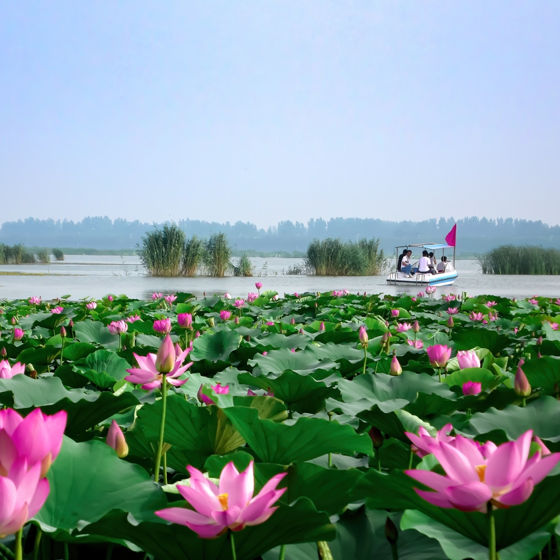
What is the Euclidean distance between the large lotus leaf at <296, 437> and the green stem at <161, 430>? Answer in a sentence.
Answer: As the crow flies, the large lotus leaf at <296, 437> to the green stem at <161, 430> is 36 cm.
